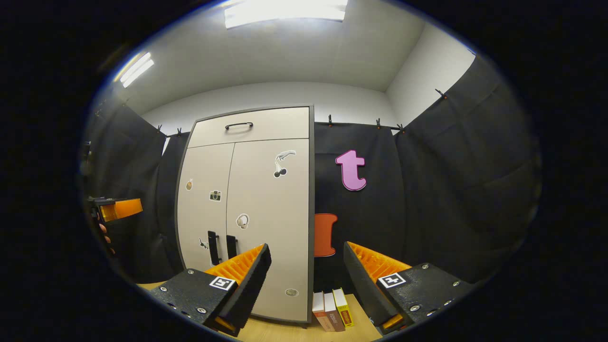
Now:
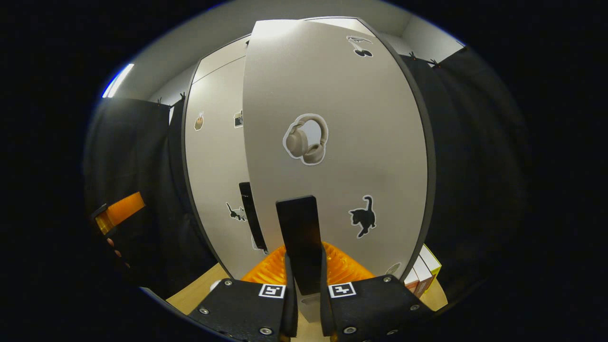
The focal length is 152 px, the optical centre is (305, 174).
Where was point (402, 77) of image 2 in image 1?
[302, 186]
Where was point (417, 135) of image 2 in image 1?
[299, 224]
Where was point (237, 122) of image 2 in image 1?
[211, 197]
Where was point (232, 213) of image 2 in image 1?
[201, 244]
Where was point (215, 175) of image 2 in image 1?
[194, 221]
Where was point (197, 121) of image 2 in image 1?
[188, 183]
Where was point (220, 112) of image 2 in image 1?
[202, 187]
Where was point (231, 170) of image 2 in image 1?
[204, 222]
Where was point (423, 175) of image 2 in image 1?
[302, 246]
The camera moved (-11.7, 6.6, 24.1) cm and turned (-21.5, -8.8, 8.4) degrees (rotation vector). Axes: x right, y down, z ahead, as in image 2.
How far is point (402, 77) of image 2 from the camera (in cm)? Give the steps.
Same point in image 1: (302, 186)
Lens distortion: too large to triangulate
Depth by eye ≈ 16.7 cm
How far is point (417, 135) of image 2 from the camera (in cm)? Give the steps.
Same point in image 1: (299, 224)
Lens distortion: too large to triangulate
Depth by eye ≈ 18.3 cm
